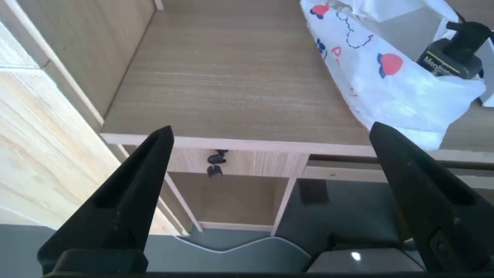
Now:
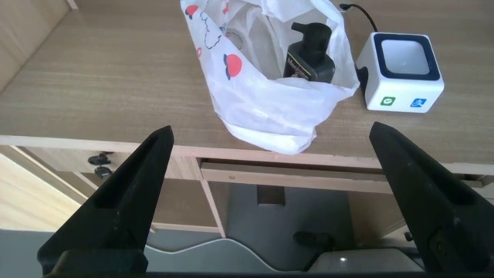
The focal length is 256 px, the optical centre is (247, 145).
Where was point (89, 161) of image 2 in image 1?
[209, 159]
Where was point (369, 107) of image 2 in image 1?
[485, 104]
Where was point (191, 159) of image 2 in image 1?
[304, 156]
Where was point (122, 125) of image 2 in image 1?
[248, 123]
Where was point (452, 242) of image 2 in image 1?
on the gripper
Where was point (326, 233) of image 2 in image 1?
[373, 230]
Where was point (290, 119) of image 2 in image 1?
[439, 116]
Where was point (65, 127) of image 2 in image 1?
[193, 126]
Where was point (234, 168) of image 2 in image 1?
[339, 165]
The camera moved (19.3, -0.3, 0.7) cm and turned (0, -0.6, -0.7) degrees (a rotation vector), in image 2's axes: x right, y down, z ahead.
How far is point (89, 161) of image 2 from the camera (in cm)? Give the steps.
Match in image 1: (209, 159)
Lens distortion: small
Without the rotation = (209, 159) rotated by (0, 0.6, 0.7) degrees = (212, 159)
Parallax in x = 212 − 89 = 123 px
Pixels from centre = 212 − 247 = -35 px
Depth = (focal length × move right − pixels from centre × move ahead) ÷ parallax = (256 × 19.3 − (-35) × 0.7) ÷ 123 = (4940.8 − (-24.5)) ÷ 123 = 4965.3 ÷ 123 = 40.4 cm
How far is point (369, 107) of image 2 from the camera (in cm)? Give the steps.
Match in image 1: (485, 104)
Lens distortion: small
Without the rotation = (485, 104) rotated by (0, 0.6, 0.7) degrees = (491, 107)
Parallax in x = 491 − 369 = 122 px
Pixels from centre = 491 − 247 = 244 px
Depth = (focal length × move right − pixels from centre × move ahead) ÷ parallax = (256 × 19.3 − 244 × 0.7) ÷ 122 = (4940.8 − 170.8) ÷ 122 = 4770 ÷ 122 = 39.1 cm
